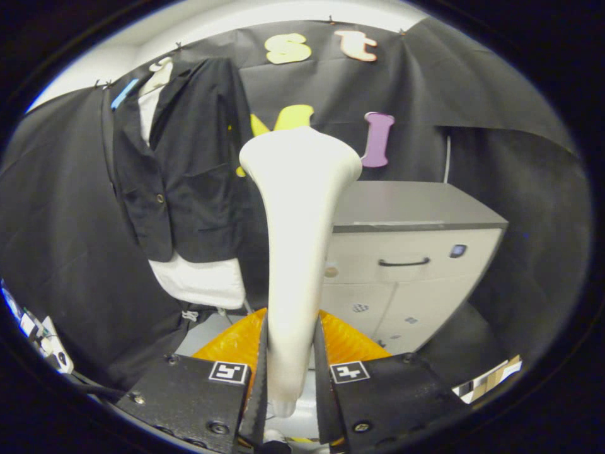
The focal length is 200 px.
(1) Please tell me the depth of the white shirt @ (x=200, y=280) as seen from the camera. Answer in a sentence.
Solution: The camera is 45.8 centimetres from the white shirt @ (x=200, y=280).
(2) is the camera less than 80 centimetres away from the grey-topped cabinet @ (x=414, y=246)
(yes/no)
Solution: Yes
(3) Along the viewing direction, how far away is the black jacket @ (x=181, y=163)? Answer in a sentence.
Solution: The black jacket @ (x=181, y=163) sits about 36.0 centimetres away.
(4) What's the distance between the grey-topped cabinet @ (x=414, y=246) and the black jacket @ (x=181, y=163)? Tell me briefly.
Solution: About 50.5 centimetres.
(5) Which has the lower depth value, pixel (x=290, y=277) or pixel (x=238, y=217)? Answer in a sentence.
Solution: That would be pixel (x=290, y=277).
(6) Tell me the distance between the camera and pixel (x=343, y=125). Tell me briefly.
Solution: Somewhere near 69.5 centimetres.
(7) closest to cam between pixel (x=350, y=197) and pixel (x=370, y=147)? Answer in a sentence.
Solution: It looks like pixel (x=350, y=197) is nearer.
